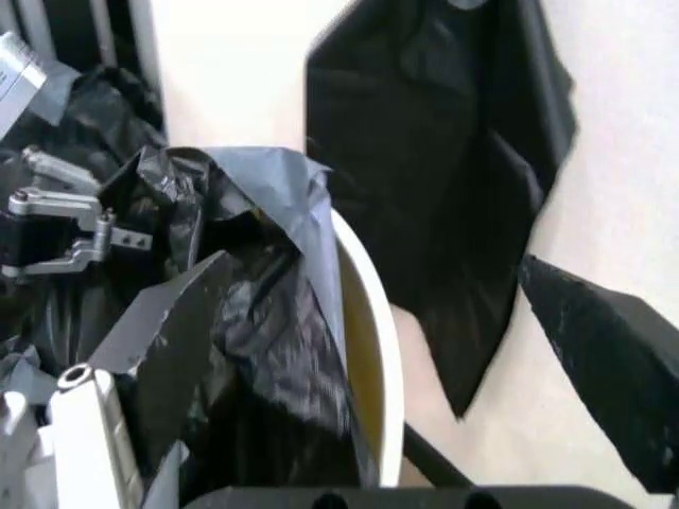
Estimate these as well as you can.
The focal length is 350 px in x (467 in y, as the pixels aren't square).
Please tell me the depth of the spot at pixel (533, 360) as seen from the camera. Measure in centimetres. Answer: 39.7cm
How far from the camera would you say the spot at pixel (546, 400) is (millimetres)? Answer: 397mm
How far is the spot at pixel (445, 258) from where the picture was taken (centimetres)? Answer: 41.4cm
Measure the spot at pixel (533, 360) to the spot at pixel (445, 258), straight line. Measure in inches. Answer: 5.3in
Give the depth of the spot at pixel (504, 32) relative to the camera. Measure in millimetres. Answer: 290mm
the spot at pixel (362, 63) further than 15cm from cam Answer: yes
